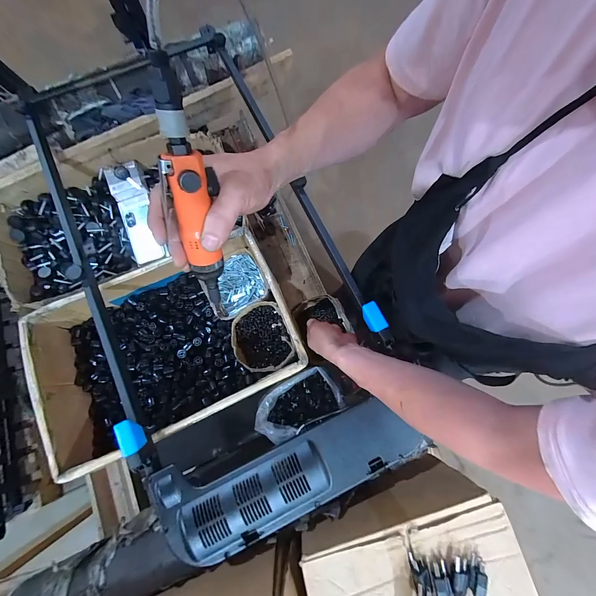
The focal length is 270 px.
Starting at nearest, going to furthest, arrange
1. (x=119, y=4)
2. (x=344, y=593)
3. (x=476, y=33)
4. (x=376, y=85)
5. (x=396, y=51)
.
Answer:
(x=476, y=33) → (x=396, y=51) → (x=376, y=85) → (x=344, y=593) → (x=119, y=4)

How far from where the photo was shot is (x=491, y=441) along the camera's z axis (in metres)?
0.304

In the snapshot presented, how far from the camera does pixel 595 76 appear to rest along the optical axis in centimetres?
17.0

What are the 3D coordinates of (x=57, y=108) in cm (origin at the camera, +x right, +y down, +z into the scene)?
(-61.1, -48.0, 69.8)

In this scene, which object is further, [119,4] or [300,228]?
[300,228]

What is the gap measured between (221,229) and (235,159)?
0.079m

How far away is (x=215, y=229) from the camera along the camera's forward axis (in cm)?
28.4

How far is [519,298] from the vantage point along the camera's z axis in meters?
0.258

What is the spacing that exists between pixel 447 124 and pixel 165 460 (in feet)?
3.073

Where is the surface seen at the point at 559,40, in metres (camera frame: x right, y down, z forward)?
(0.170, -0.167, 0.179)

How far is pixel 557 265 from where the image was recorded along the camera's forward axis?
0.219 metres

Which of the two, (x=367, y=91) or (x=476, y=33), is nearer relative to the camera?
(x=476, y=33)

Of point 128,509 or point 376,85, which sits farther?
point 128,509

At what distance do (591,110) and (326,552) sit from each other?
0.608m

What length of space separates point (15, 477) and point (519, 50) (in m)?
1.938

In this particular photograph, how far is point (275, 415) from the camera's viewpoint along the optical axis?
1.887 ft

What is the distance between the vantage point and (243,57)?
793mm

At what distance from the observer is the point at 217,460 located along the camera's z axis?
0.729 m

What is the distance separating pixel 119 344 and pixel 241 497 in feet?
1.551

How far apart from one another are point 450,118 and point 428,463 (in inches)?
24.77

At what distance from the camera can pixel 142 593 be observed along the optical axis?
1.575 ft

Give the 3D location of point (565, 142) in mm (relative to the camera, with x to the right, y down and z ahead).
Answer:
(190, -110, 195)

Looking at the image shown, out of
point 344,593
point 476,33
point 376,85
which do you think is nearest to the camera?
point 476,33
